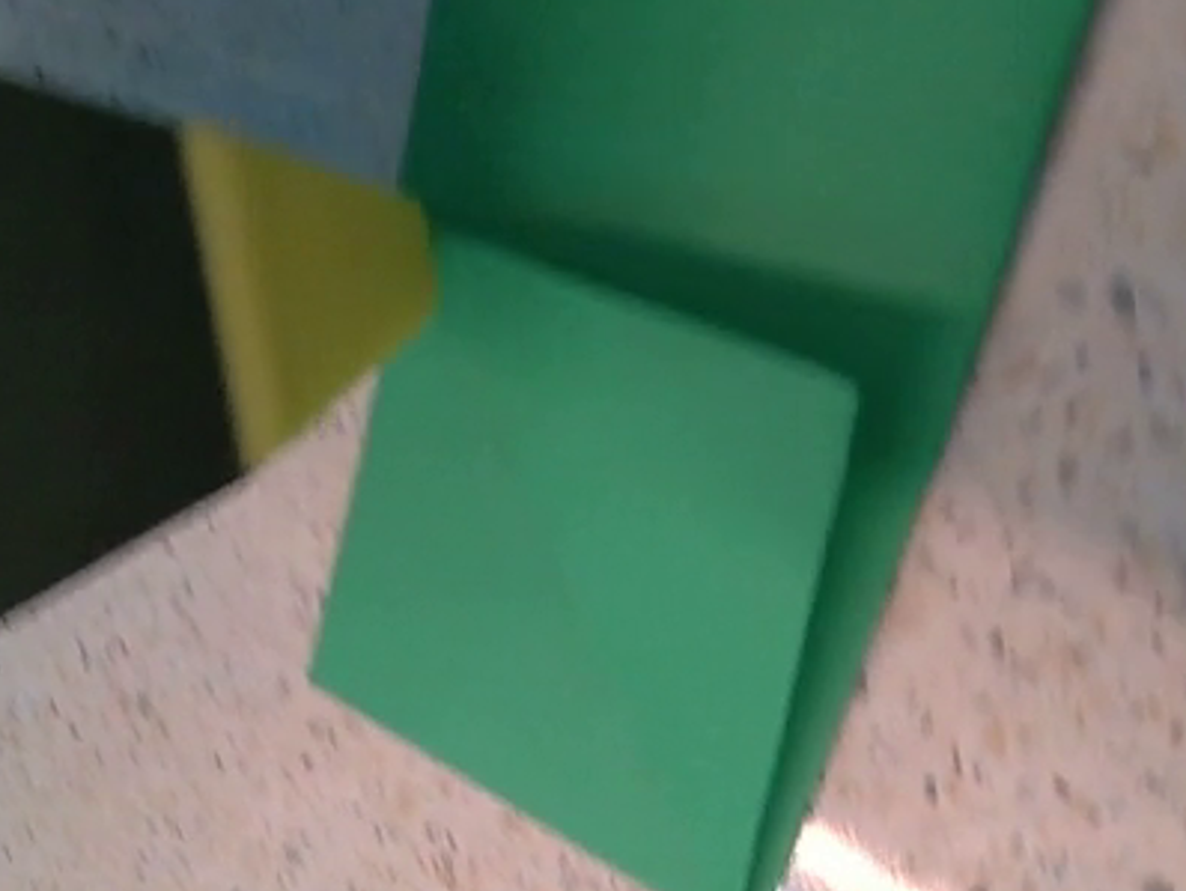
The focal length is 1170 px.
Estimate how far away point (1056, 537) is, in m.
0.149
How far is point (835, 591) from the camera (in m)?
0.163
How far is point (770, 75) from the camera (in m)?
0.159
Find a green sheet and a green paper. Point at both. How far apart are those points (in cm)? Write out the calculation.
Green sheet: pixel (749, 78), depth ≈ 16.1 cm
Green paper: pixel (588, 522), depth ≈ 17.8 cm
Gap across the image ≈ 6.5 cm
Depth gap = 17.8 − 16.1 = 1.7 cm
Distance = √(gap across the image² + depth gap²) = √(6.5² + 1.7²) = 6.7 cm
